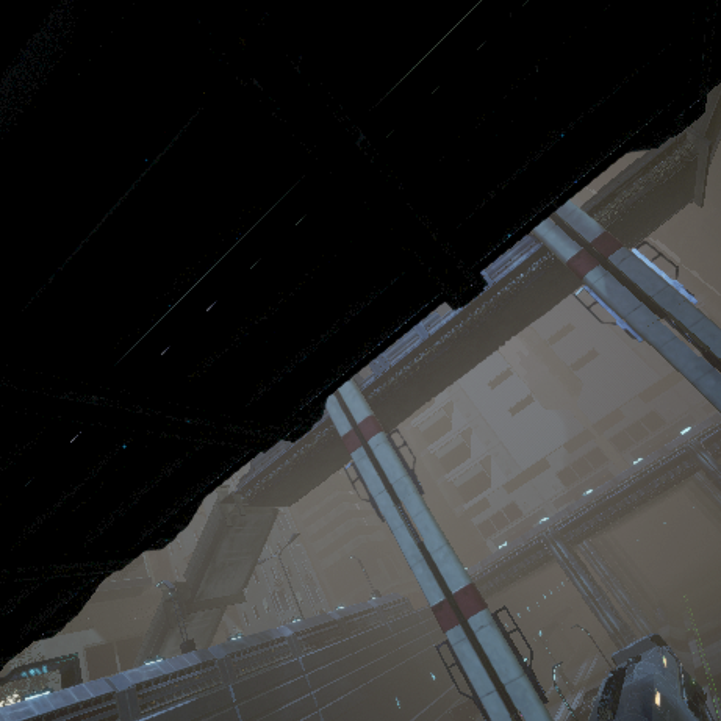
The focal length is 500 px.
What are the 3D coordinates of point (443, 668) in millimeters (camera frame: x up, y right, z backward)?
(-25814, 6776, -43259)

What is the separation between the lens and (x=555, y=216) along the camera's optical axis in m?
24.1

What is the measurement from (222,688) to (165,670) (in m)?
3.11

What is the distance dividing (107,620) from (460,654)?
35.2m

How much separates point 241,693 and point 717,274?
8823 centimetres

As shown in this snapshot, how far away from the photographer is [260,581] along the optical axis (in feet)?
176

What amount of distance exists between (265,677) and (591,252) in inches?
1075

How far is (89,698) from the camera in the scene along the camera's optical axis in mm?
20240

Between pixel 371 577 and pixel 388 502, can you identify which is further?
pixel 371 577

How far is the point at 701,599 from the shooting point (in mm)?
66153

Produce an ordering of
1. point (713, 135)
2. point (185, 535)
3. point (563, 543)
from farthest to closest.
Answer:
1. point (185, 535)
2. point (563, 543)
3. point (713, 135)

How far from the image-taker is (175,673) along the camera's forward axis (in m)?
23.9

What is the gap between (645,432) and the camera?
79460mm

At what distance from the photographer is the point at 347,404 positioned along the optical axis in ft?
89.3

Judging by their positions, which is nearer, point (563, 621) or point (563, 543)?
point (563, 543)

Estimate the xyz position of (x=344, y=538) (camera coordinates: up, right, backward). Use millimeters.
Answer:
(-28206, -2749, -80055)

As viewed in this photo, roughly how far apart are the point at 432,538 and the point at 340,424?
7.45 meters

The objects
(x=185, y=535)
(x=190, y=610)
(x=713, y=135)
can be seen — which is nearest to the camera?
(x=713, y=135)

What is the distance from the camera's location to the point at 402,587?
7604 centimetres

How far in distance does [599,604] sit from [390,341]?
47952mm

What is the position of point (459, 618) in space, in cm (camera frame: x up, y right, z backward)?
(-1091, 408, -2179)

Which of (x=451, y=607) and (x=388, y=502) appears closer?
(x=451, y=607)

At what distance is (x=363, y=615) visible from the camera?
1552 inches
